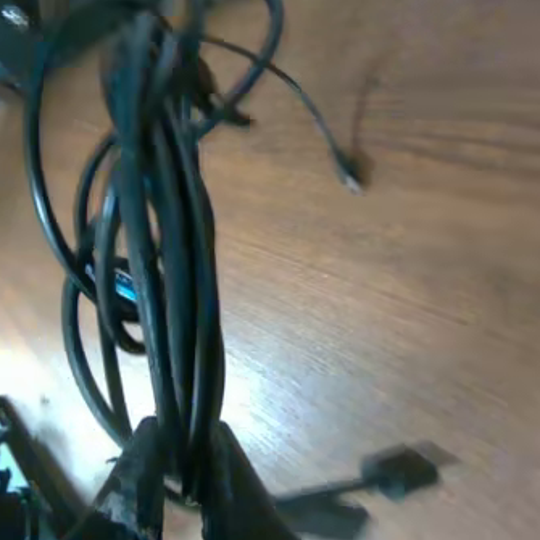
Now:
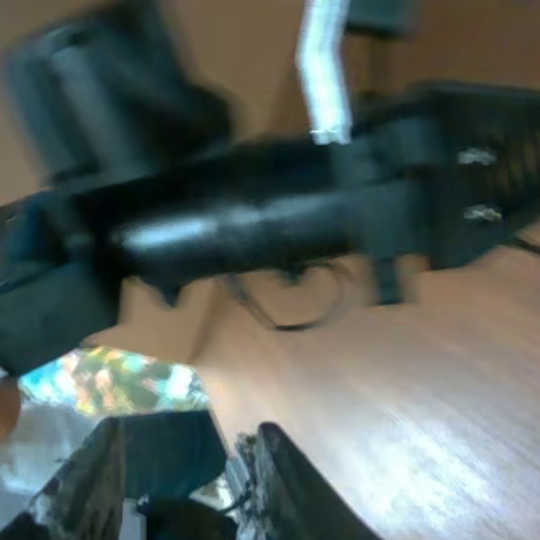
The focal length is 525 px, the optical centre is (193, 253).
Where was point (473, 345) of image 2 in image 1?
hidden
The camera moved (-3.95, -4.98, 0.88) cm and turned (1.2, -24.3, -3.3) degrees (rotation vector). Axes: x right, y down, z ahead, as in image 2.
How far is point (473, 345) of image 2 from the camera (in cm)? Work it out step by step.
In image 1: hidden, so can't triangulate
Depth by eye ≈ 36.4 cm
